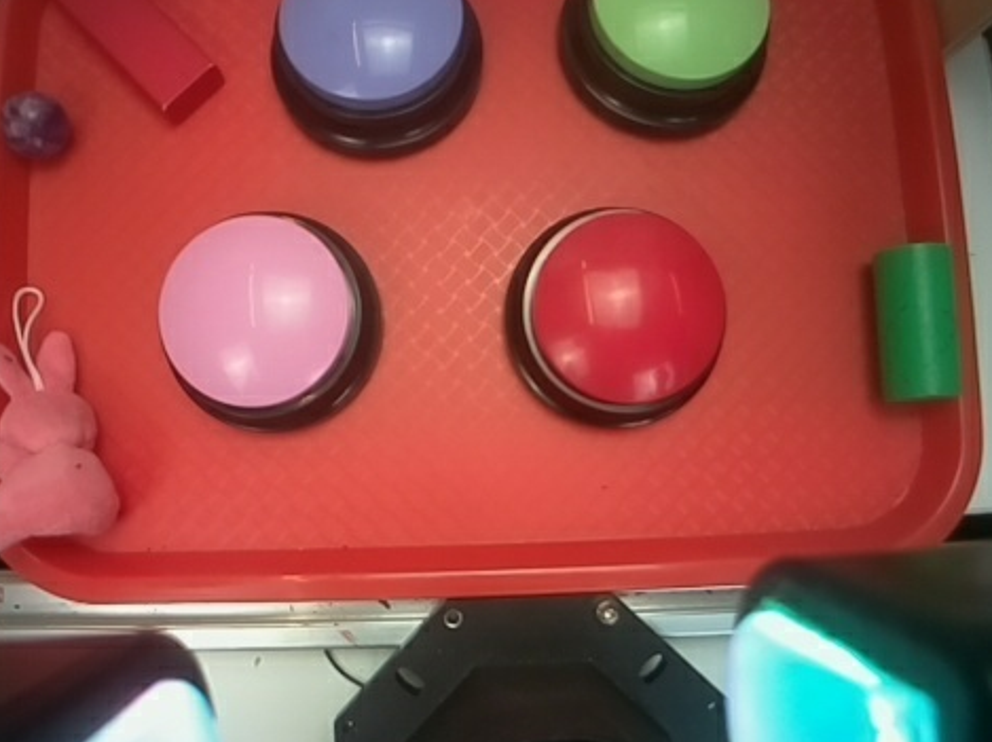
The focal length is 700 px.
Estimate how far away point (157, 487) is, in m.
0.280
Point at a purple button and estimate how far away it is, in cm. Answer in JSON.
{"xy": [375, 28], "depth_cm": 25.5}
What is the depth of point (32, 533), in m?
0.240
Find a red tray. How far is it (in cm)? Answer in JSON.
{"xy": [451, 487], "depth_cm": 28.3}
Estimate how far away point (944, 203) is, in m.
0.286
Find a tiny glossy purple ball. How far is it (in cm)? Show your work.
Position in the image: (34, 121)
Edge pixels: (3, 125), (70, 125)
Span in the image = 70 - 3 = 67 px
Real span: about 2.5 cm
Distance from the camera = focal length * real span / span in the image = 700 * 2.5 / 67 = 26.1 cm
